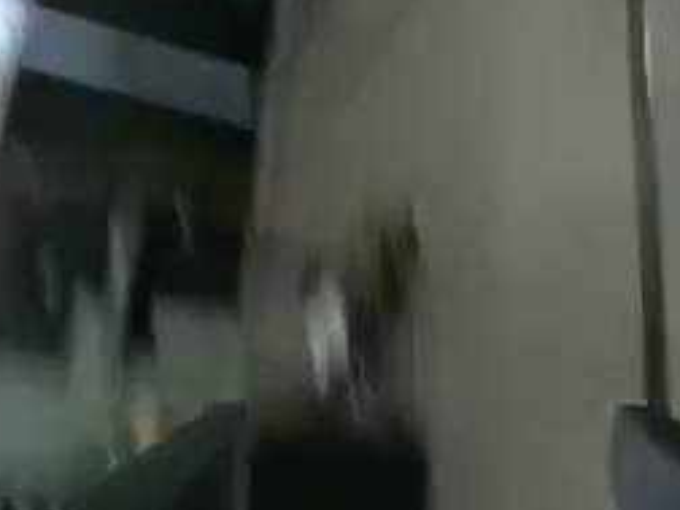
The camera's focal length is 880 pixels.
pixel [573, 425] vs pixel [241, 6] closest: Pixel [573, 425].
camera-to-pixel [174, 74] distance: 12 feet.
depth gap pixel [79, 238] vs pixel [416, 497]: 2 feet.
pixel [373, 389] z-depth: 10 feet.
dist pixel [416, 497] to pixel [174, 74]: 7 feet.
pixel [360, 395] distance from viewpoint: 11 feet.
